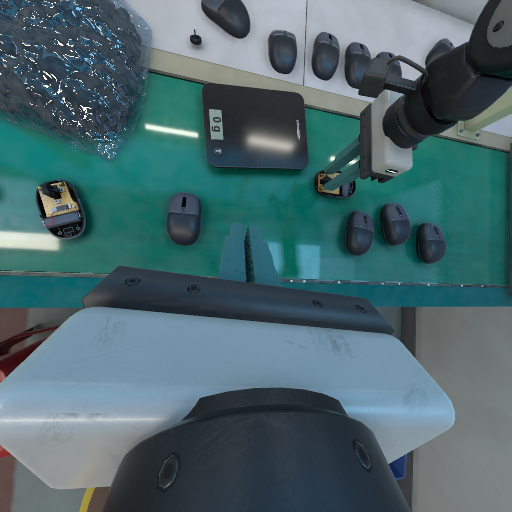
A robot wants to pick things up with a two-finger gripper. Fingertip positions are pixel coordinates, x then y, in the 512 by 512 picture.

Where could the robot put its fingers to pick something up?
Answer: [[184, 40], [207, 42]]

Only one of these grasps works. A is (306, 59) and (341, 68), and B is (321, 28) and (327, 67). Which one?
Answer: A

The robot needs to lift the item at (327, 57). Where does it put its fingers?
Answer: [[305, 56], [340, 63]]

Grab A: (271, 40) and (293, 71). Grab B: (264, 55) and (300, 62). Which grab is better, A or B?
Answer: B

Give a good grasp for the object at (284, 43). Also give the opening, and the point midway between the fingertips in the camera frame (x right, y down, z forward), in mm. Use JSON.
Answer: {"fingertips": [[264, 52], [299, 55]], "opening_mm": 82, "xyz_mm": [58, -448, 400]}

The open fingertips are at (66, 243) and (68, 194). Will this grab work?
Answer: No

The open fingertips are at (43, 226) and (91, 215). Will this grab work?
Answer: Yes

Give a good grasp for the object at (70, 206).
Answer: [[36, 221], [95, 216]]

